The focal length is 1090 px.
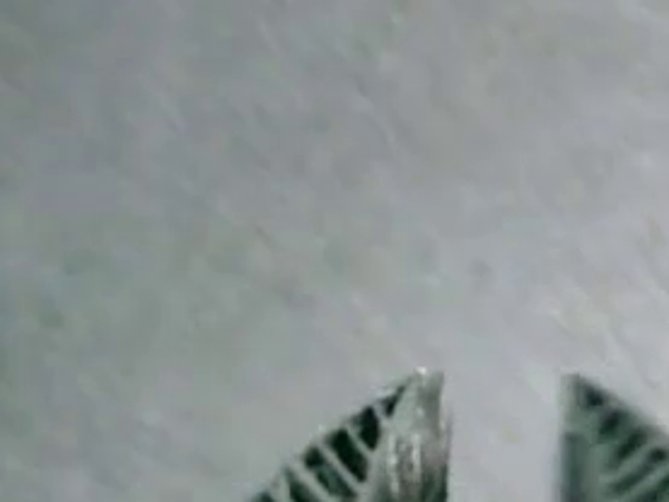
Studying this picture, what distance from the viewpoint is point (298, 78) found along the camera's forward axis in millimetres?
263

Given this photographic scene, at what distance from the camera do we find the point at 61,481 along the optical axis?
0.804 feet

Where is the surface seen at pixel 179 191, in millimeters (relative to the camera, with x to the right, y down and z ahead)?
(-34, -13, 255)

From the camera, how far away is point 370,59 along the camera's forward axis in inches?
10.55

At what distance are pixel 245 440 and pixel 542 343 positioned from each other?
77 millimetres

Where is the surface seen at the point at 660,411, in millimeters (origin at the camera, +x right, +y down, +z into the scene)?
(86, 43, 282)

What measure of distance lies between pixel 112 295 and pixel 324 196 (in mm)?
53

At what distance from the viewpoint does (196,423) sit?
253 mm

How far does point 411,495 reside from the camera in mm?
121

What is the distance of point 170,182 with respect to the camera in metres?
0.255

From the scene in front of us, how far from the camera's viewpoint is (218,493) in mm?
254

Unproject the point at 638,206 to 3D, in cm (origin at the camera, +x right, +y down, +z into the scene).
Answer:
(8.1, -1.2, 28.5)

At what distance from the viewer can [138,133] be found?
0.254 meters

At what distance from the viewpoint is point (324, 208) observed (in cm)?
26.3

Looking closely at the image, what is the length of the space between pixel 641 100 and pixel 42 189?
0.152m

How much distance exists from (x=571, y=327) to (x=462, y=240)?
0.122 feet

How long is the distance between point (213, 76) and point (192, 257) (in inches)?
1.65
